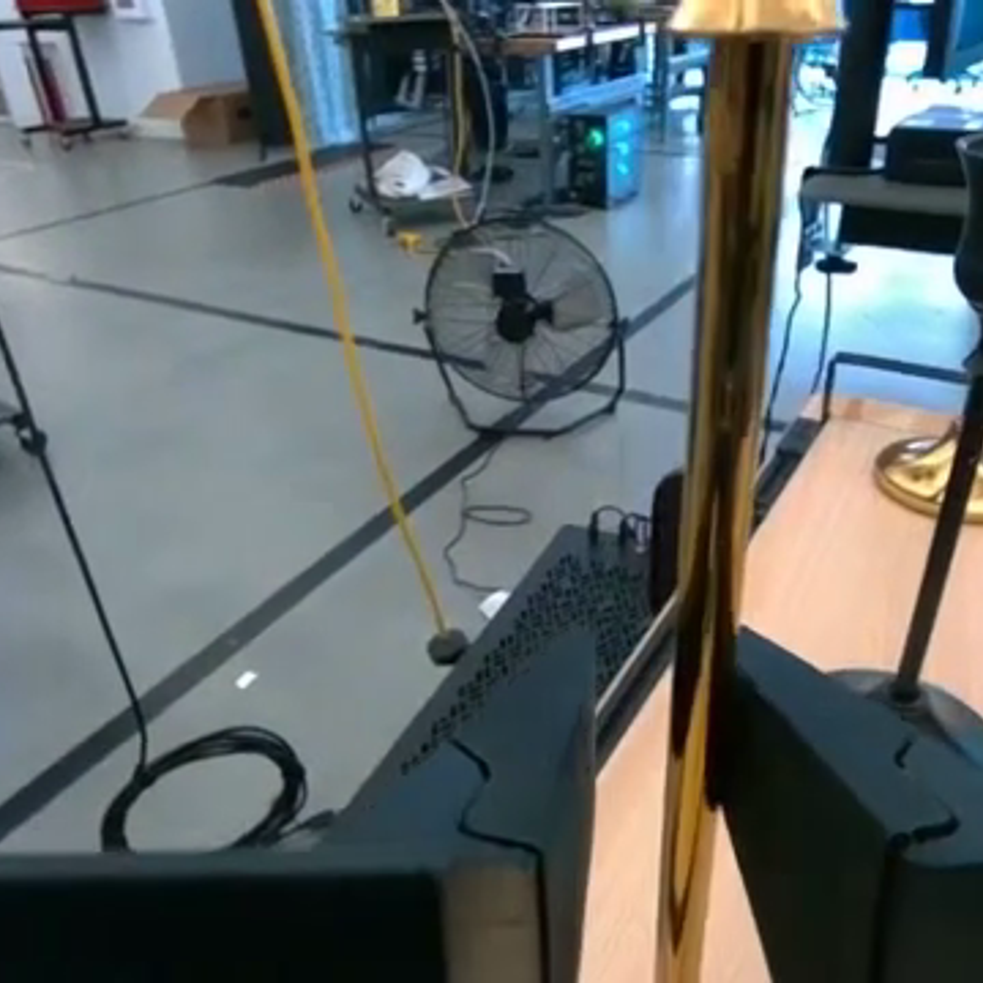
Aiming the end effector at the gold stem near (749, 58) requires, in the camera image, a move up.
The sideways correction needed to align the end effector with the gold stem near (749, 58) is 0.3 centimeters right.
